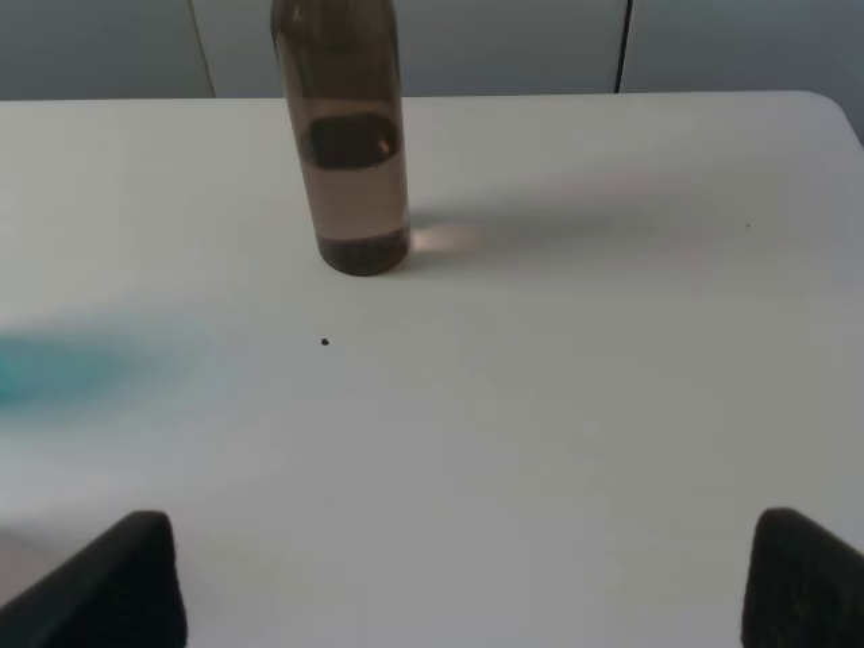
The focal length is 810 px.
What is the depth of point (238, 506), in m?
0.412
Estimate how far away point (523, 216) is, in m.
0.548
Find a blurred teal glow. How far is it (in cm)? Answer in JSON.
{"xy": [81, 369], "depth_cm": 48.0}
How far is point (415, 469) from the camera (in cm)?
42.0
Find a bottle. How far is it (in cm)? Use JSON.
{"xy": [354, 150], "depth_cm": 45.5}
